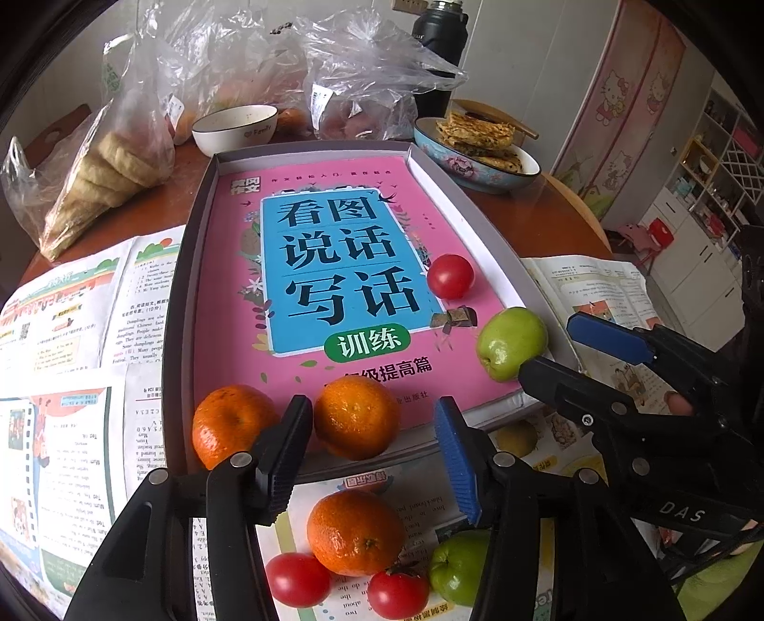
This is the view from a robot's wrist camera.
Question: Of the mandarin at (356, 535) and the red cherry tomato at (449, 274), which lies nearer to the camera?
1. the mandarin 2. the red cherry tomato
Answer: 1. the mandarin

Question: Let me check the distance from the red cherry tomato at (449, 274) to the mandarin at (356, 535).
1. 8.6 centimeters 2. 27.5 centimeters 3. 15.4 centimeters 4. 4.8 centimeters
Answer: 3. 15.4 centimeters

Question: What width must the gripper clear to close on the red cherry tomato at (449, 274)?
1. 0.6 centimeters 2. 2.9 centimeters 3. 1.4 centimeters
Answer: 2. 2.9 centimeters

